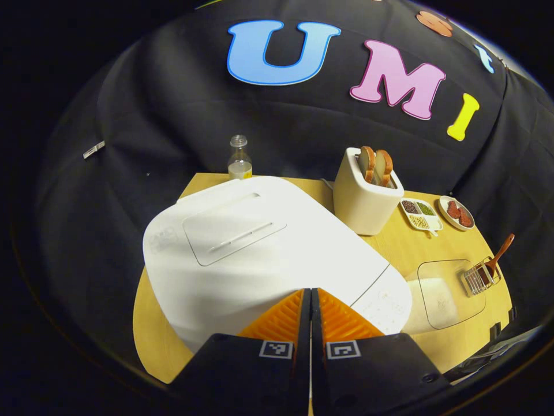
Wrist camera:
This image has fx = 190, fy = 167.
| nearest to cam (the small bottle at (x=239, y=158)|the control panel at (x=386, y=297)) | The control panel. |
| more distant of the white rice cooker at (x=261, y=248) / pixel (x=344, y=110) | Pixel (x=344, y=110). |
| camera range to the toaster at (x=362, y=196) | 0.35m. |
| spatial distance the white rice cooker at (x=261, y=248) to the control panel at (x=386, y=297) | 0.14m. |
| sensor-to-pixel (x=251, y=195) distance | 0.25m. |
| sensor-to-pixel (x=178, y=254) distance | 0.18m. |
